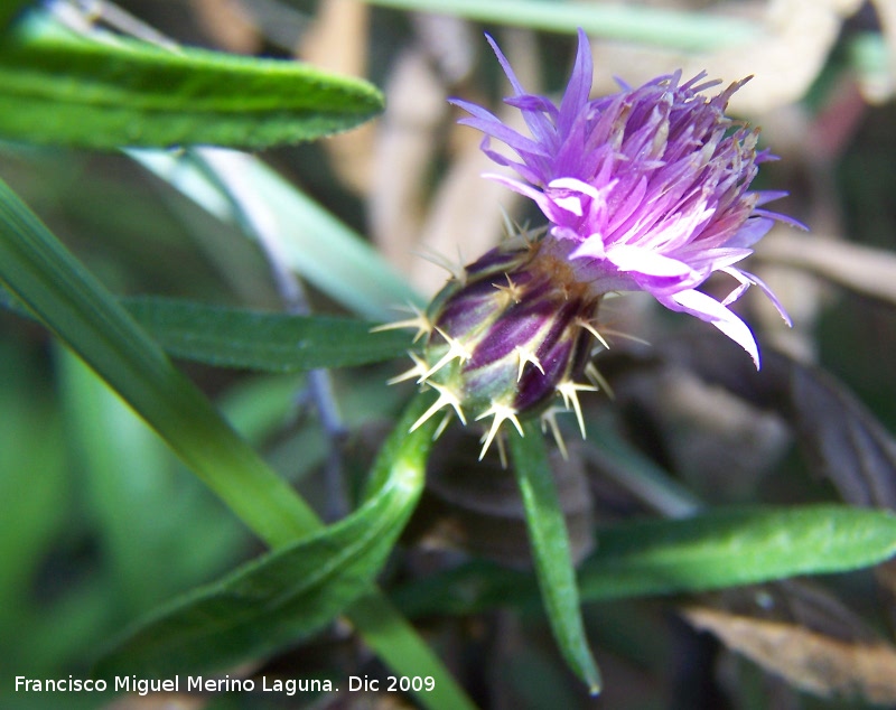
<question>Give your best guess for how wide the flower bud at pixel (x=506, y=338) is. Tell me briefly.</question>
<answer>Just about 0.4in.</answer>
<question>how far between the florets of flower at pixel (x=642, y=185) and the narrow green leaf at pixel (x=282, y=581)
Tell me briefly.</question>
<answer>About 1.4in.</answer>
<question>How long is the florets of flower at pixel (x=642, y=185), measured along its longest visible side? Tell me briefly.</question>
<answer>Maybe 1.0in.</answer>
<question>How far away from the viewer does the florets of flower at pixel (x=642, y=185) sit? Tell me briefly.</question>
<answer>Maybe 3.0in.</answer>
